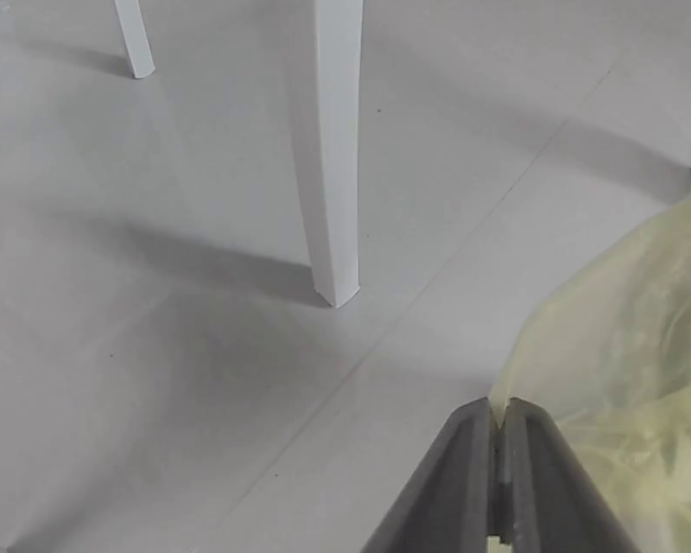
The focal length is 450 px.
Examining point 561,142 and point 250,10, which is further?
point 250,10

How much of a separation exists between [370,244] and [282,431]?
0.169 m

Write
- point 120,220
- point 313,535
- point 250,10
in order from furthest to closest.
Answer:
1. point 250,10
2. point 120,220
3. point 313,535

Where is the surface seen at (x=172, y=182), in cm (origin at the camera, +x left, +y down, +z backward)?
(17.0, -8.4, -43.3)

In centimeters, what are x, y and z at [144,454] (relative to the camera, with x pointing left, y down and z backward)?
(14.8, 12.9, -32.3)

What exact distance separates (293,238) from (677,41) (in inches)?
30.22

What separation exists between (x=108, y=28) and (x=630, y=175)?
0.726m

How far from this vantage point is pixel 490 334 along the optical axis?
0.356m

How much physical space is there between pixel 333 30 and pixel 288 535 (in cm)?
30.2

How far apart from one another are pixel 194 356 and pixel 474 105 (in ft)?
1.290

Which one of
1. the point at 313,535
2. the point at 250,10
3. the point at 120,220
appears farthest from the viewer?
the point at 250,10

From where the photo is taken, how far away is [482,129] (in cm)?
46.6

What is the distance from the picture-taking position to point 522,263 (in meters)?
0.385

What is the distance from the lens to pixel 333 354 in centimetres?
35.5

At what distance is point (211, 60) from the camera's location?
1.705 feet

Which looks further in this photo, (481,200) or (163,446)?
(481,200)

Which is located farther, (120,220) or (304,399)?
(120,220)

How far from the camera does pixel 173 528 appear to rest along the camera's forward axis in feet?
0.983

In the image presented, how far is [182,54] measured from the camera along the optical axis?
1.731 ft

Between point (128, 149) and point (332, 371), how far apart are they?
0.312m

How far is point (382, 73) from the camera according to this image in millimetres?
512

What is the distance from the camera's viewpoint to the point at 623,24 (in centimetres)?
59.7

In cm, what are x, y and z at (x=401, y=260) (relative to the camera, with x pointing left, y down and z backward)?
(-4.8, -1.3, -39.1)
